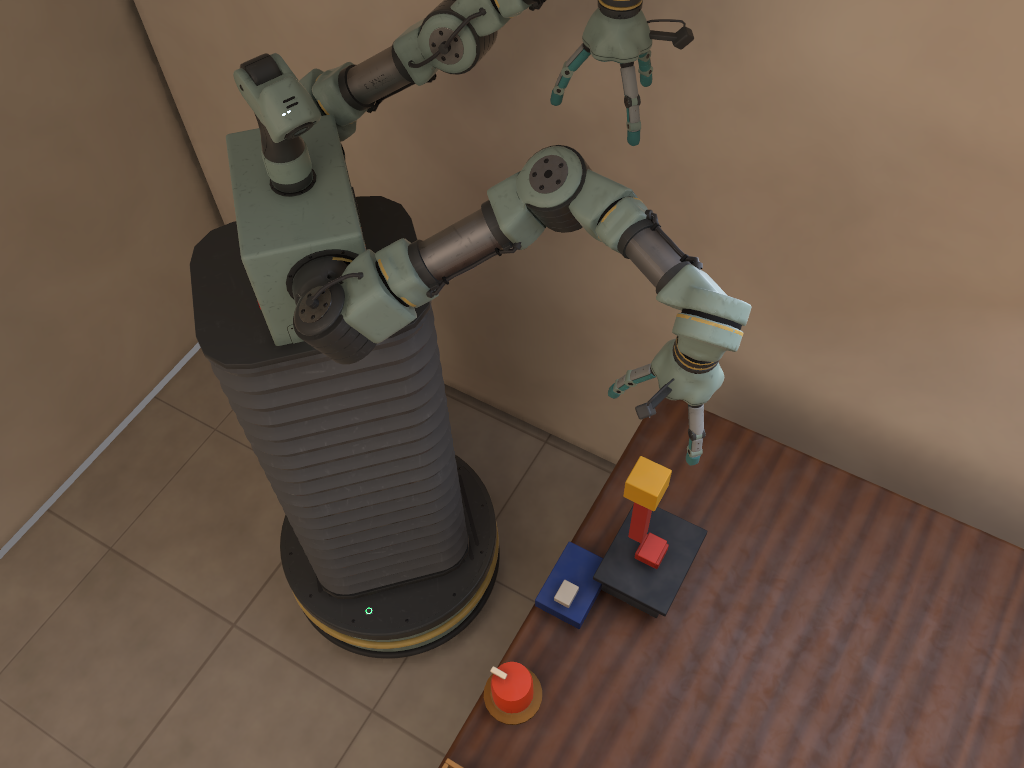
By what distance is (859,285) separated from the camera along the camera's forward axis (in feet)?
5.582

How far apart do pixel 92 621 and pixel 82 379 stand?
671 mm

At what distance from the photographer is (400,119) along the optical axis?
2.029 m

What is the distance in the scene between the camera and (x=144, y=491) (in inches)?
105.82

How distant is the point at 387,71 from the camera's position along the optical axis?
137.9 centimetres

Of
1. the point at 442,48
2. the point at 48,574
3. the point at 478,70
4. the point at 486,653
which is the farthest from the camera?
the point at 48,574

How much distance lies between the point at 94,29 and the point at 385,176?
30.11 inches

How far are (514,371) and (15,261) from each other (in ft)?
4.246

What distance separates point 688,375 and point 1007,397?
901mm

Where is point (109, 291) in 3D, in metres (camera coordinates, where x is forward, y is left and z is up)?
(2.560, 1.120, 0.257)

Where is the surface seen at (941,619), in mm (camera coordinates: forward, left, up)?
(1612, -753, -413)

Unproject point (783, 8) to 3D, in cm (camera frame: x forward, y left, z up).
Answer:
(137.7, -40.7, 56.2)

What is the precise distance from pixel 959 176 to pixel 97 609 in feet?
7.539

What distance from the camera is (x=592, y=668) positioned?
1.582 m

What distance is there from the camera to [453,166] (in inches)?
80.90

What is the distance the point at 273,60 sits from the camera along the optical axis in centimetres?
119.4

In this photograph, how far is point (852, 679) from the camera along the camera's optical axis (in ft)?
5.110

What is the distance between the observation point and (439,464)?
1.850 m

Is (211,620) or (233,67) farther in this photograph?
(211,620)

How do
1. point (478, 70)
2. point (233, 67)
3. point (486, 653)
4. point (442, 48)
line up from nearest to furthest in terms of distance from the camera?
point (442, 48) < point (478, 70) < point (233, 67) < point (486, 653)

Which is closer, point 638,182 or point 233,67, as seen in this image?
point 638,182

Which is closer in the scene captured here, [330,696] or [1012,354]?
[1012,354]

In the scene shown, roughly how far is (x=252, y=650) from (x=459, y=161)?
4.489 ft
